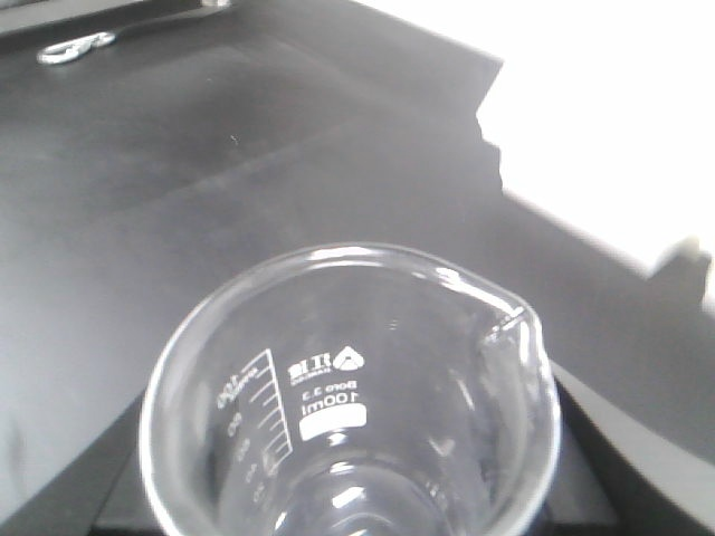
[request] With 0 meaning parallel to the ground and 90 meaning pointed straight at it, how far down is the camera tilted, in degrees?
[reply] 43
